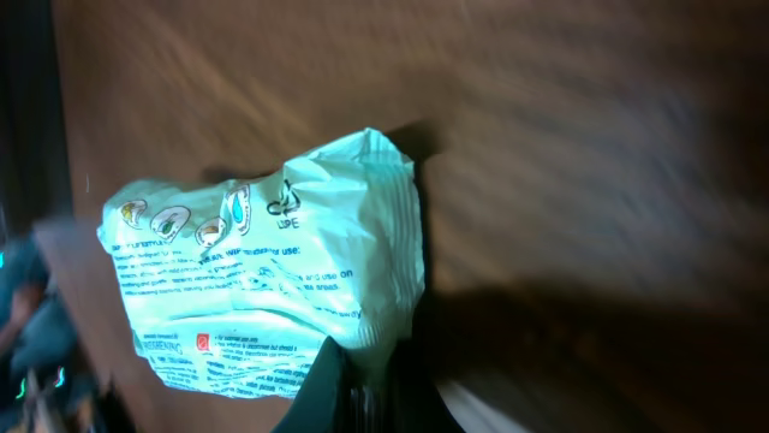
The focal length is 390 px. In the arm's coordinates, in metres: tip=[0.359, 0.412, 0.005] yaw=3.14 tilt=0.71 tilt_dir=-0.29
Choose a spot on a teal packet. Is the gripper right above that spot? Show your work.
Teal packet: pixel (268, 264)
Going straight down, the gripper lands at: (402, 342)
Offset right in the image ≈ -0.017 m
Offset up in the image ≈ 0.026 m
Image right, in the arm's axes = (cos(yaw), sin(yaw)) = (cos(3.14), sin(3.14)) = (-1.000, 0.002)
Image up, in the arm's axes = (-sin(yaw), cos(yaw)) = (-0.002, -1.000)
Move = offset right × image right + offset up × image up = -0.017 × (-1.000, 0.002) + 0.026 × (-0.002, -1.000) = (0.017, -0.026) m
Goal = tip + move = (0.359, 0.412) + (0.017, -0.026) = (0.376, 0.386) m
Distance to move = √(0.017² + (-0.026)²) = 0.031 m
Lined up (within 0.02 m)? 0.031 ≥ 0.02, so no
